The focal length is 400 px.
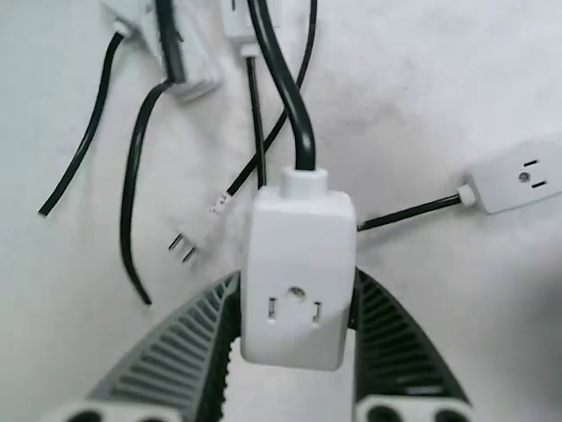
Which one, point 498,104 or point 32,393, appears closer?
point 498,104

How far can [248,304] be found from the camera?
11.2 cm

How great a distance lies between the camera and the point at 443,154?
0.228 m

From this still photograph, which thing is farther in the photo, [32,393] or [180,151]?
[32,393]

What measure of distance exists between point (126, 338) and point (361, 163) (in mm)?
198

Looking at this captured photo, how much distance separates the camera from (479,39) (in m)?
0.217

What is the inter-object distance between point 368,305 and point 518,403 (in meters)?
0.196

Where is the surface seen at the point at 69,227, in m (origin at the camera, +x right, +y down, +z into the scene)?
(-0.145, 0.010, 0.271)

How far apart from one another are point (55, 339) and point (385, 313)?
0.268m

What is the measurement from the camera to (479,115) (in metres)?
0.222

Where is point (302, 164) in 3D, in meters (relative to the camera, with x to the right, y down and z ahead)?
(0.006, -0.014, 0.116)

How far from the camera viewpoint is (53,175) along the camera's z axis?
268mm

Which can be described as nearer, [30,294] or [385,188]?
[385,188]

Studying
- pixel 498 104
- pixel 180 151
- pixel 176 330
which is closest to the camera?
pixel 176 330

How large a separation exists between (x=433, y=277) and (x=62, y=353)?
0.850 ft

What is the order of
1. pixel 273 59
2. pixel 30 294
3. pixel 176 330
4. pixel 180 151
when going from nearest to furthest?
pixel 176 330, pixel 273 59, pixel 180 151, pixel 30 294

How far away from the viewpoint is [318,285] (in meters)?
0.110

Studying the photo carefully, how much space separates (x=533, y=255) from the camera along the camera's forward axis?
0.227 meters

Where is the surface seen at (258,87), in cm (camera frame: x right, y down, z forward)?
(-1.4, -7.5, 23.9)

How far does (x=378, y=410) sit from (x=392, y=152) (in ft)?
0.590

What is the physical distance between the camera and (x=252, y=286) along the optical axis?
11.1cm

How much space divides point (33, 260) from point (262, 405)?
187 mm

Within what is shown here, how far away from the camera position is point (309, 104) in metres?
0.236
